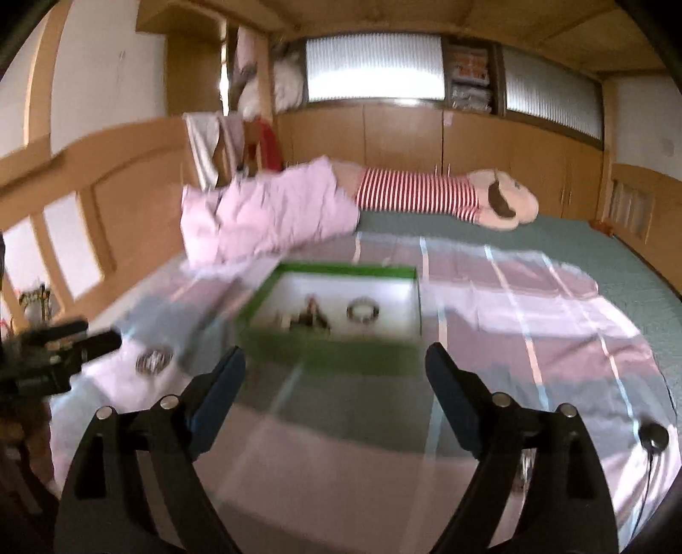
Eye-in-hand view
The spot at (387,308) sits 0.49 metres from the camera.
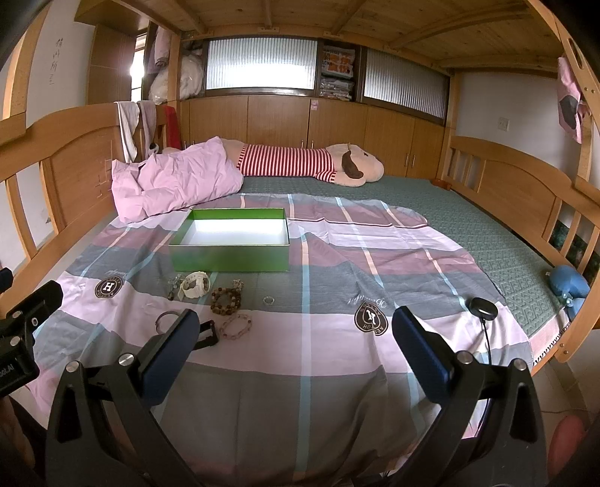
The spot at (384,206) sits 0.90 metres from the camera.
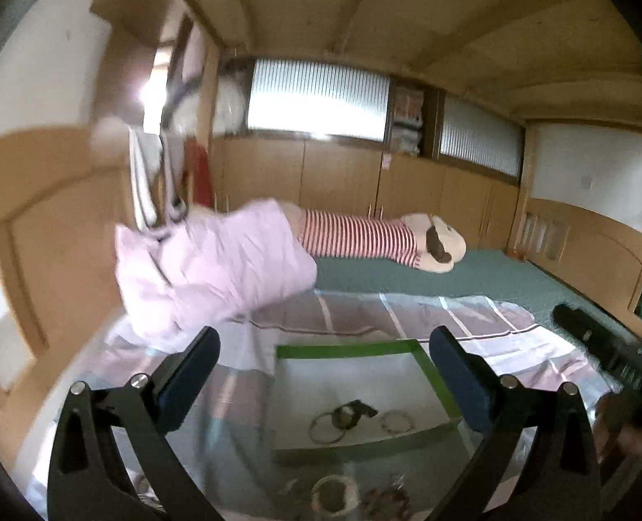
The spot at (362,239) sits 1.04 metres from the camera.
